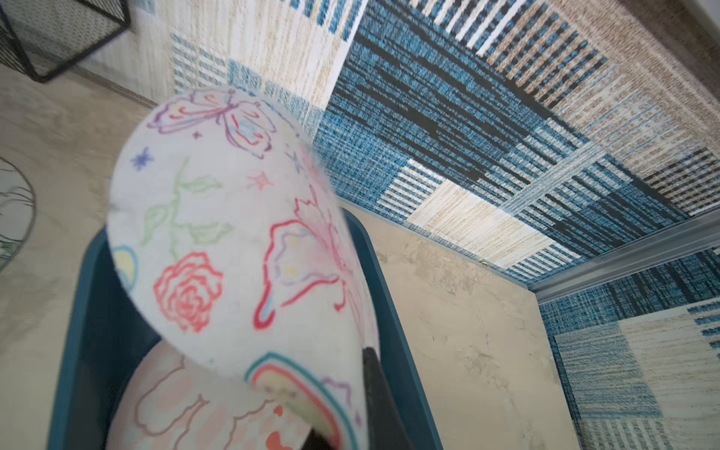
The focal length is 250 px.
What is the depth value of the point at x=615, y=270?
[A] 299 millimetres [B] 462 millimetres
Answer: [B]
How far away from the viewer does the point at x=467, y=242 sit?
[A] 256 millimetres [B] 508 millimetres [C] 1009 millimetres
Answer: [B]
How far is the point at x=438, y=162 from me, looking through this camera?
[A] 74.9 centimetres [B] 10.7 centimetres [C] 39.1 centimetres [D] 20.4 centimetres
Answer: [C]
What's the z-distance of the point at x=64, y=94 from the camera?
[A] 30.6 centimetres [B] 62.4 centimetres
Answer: [A]
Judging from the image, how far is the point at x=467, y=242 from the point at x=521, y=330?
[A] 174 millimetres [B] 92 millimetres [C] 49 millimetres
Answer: [A]
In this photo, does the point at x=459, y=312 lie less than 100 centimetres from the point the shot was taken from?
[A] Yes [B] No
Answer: [A]
